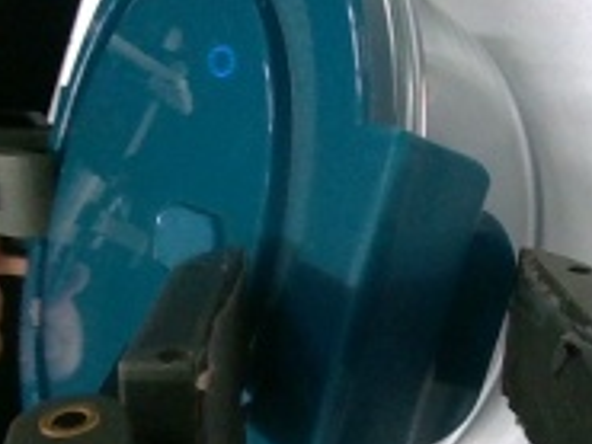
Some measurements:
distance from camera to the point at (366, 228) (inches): 3.6
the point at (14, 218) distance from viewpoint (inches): 7.9
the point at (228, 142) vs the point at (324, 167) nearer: point at (324, 167)
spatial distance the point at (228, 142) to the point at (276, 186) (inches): 0.9
